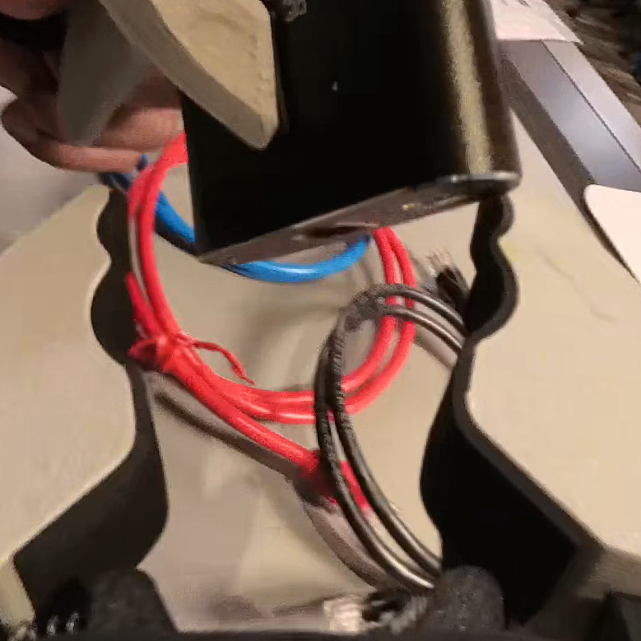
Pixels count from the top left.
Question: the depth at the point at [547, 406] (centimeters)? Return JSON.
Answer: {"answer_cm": 8.1}

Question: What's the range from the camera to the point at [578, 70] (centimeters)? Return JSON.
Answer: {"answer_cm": 63.0}

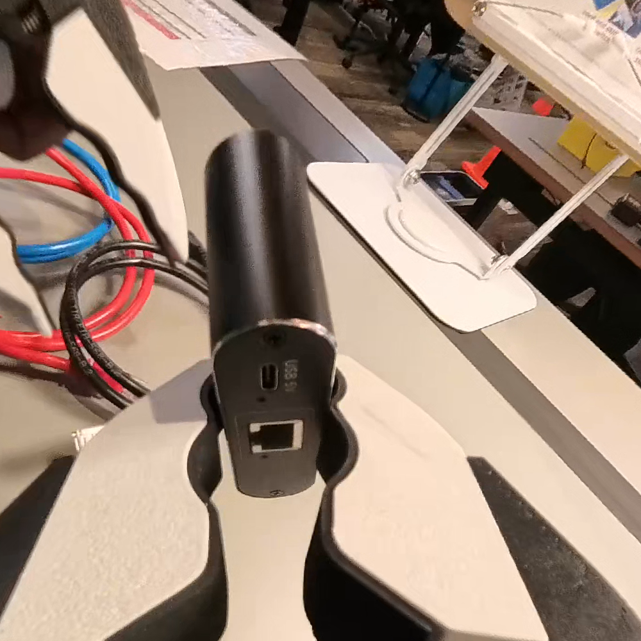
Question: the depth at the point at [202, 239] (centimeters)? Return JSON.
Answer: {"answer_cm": 37.4}

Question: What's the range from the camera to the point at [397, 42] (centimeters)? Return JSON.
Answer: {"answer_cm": 472.9}

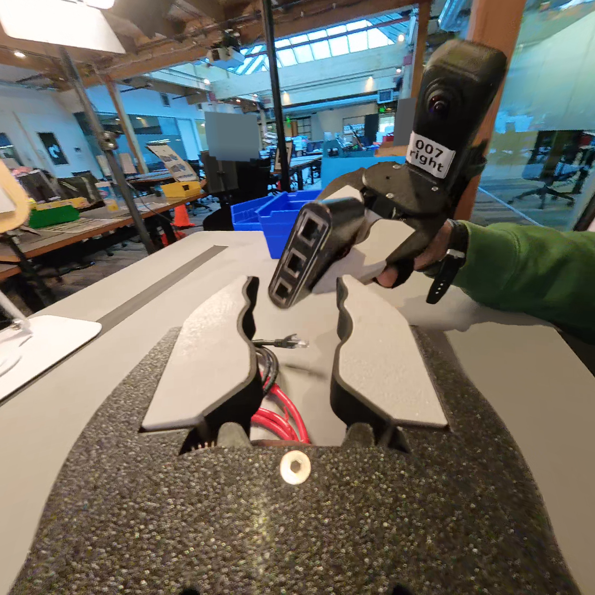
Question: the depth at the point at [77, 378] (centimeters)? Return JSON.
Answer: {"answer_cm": 28.9}

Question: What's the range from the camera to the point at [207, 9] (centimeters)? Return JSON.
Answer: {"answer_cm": 424.9}

